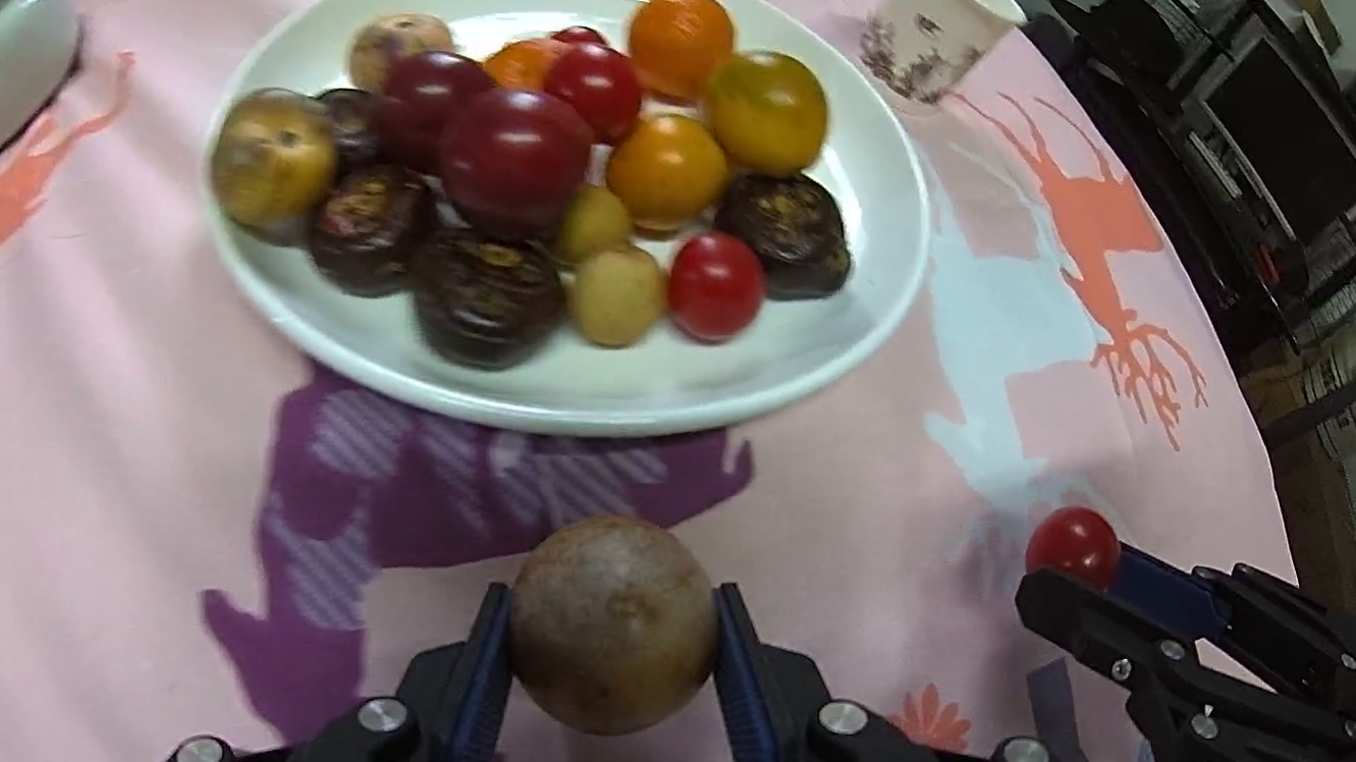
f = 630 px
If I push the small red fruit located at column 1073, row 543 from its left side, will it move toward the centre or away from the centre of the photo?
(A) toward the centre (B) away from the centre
B
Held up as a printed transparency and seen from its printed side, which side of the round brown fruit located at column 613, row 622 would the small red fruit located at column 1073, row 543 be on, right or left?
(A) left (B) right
B
